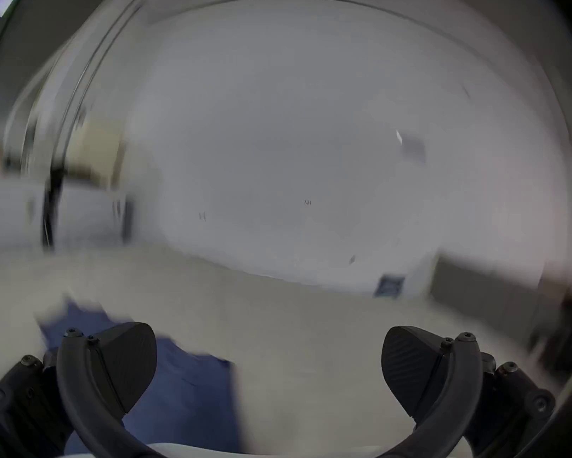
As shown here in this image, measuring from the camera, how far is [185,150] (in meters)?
1.23

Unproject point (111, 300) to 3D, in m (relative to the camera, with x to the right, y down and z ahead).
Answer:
(-0.512, 0.216, 0.420)

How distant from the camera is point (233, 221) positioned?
4.013ft

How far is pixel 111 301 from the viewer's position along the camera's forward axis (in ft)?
1.36

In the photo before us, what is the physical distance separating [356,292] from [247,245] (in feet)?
2.29

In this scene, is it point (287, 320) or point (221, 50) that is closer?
point (287, 320)

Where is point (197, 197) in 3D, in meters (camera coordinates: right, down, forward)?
(-0.578, -0.206, 1.232)

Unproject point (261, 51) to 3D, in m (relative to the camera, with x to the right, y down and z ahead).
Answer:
(-0.165, -1.373, 1.159)

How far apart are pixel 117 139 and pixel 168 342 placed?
158.5cm

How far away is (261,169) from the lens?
1.20 m

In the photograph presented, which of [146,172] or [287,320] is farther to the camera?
[146,172]

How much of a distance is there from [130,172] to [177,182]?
0.52m

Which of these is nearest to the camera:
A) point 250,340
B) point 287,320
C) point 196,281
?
point 250,340

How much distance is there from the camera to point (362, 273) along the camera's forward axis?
1198 mm

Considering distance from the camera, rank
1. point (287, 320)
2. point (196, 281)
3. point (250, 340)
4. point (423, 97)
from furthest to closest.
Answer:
point (423, 97) > point (196, 281) > point (287, 320) > point (250, 340)

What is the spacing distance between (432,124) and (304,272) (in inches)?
56.32

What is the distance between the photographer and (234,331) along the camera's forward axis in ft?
1.59

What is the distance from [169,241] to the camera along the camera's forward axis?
1.25m

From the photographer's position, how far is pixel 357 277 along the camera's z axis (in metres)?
1.20

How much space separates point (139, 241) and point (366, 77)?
2.11 metres

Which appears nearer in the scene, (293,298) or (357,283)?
(293,298)

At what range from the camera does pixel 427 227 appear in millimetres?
1166

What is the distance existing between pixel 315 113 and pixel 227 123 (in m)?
0.59
